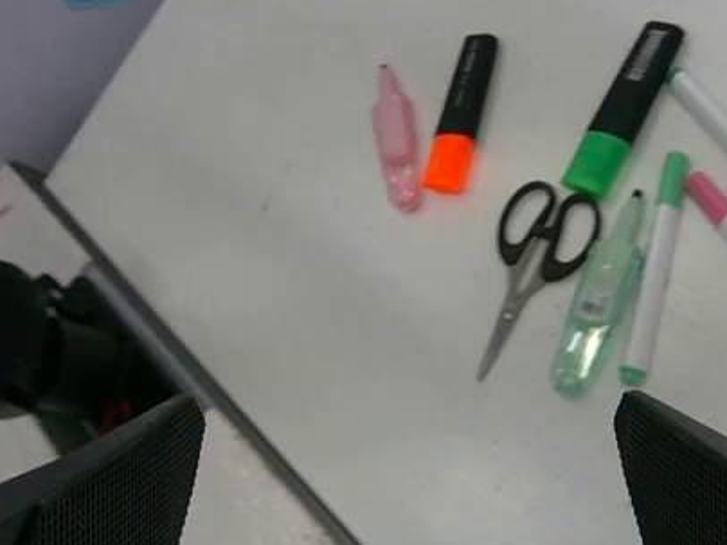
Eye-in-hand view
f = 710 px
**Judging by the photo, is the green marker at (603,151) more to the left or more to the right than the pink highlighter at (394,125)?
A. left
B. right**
B

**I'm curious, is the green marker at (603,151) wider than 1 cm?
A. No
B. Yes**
B

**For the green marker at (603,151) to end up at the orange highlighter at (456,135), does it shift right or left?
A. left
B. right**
A

